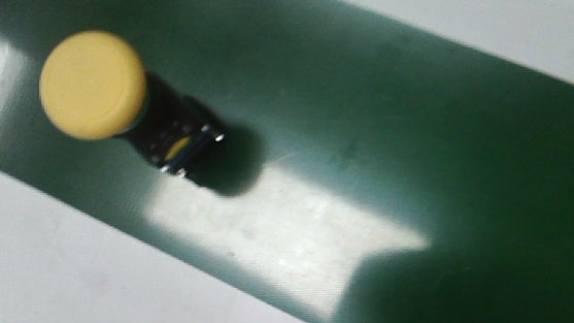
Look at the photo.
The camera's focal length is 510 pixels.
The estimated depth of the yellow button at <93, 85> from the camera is one hundred sixty-seven millimetres.
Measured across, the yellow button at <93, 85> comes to thirty-five millimetres.
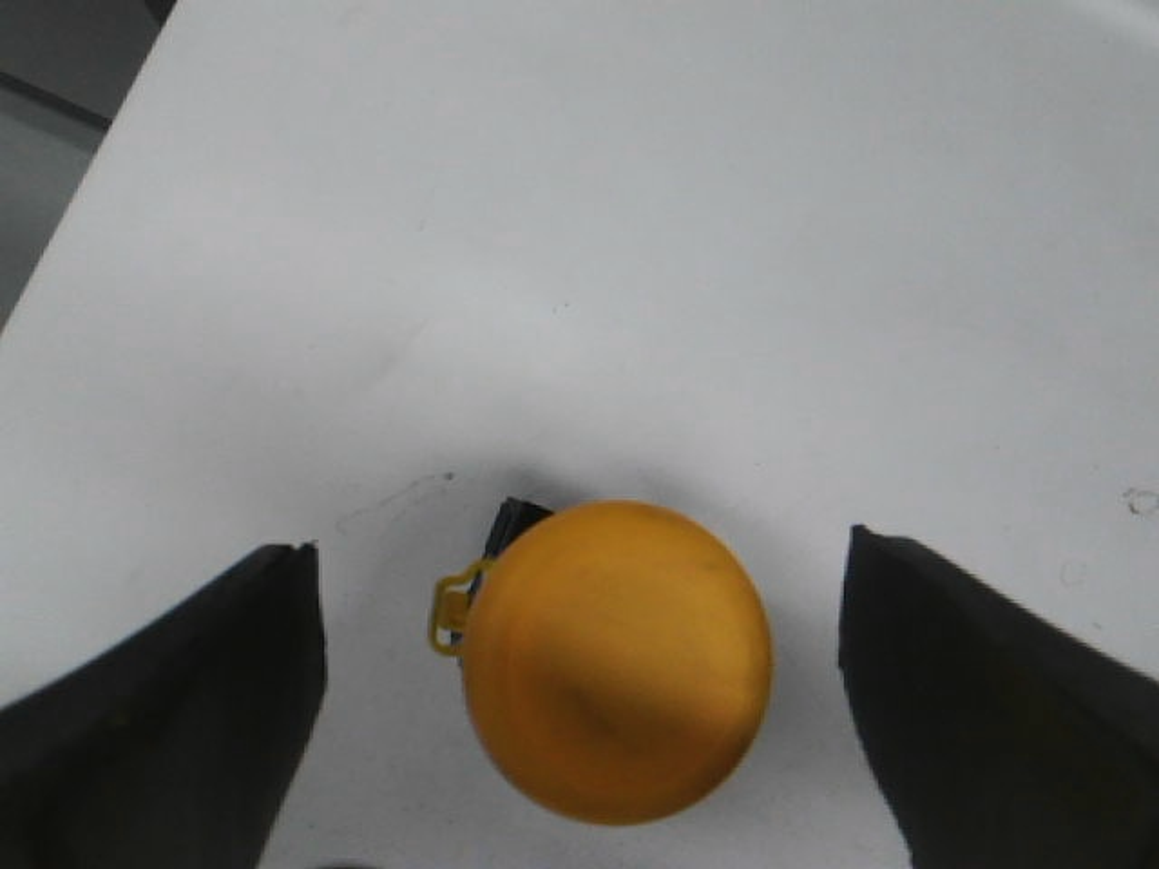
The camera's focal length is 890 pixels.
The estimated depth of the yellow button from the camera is one hundred seven millimetres.
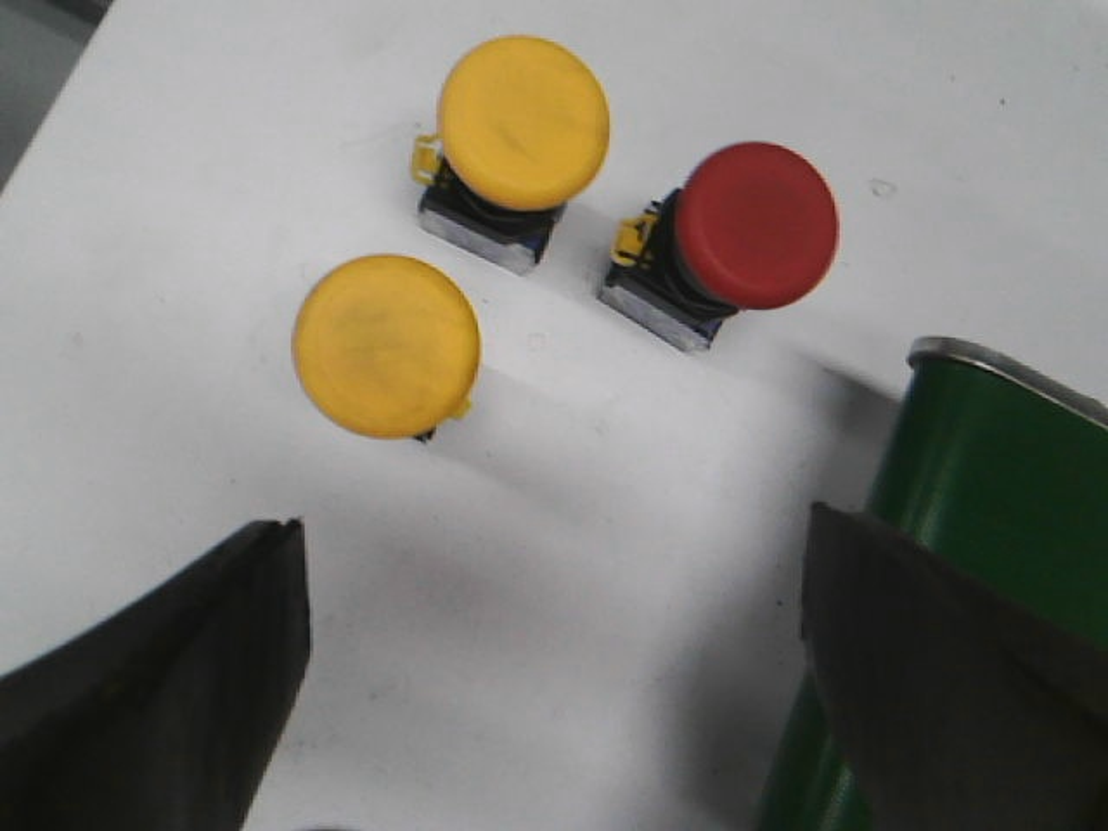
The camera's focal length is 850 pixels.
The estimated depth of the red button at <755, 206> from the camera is one hundred ninety-one millimetres.
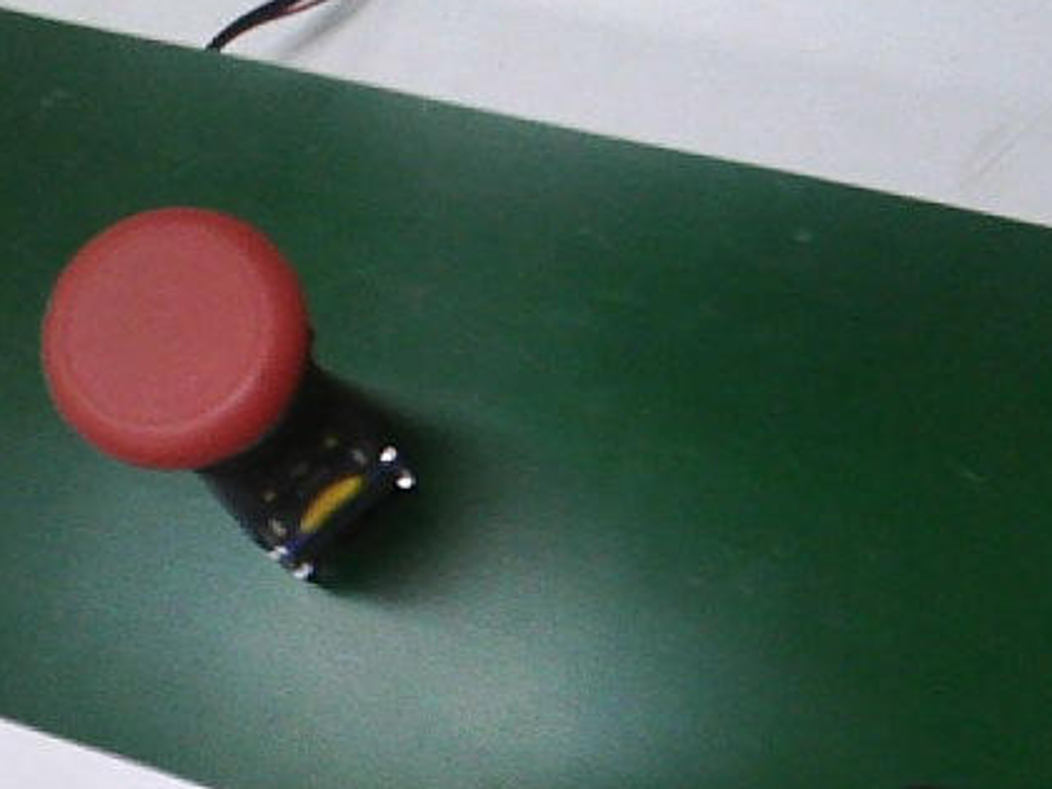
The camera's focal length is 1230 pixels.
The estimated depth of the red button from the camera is one hundred sixty-one millimetres.
